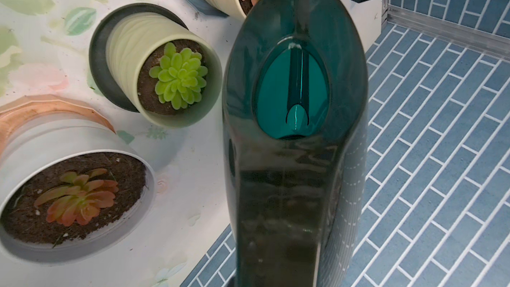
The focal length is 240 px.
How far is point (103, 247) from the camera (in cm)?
27.8
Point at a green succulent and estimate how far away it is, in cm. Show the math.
Pixel: (179, 72)
Opposite edges: (167, 101), (191, 50)
Span in pixels = √((191 − 167)² + (101 − 50)²) = 56 px
Actual span ≈ 6.0 cm
Distance = focal length × actual span ÷ span in pixels = 240 × 6.0 ÷ 56 = 25.7 cm
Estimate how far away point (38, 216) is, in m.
0.23
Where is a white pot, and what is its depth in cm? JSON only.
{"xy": [57, 137], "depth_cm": 21.7}
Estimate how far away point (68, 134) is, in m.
0.22
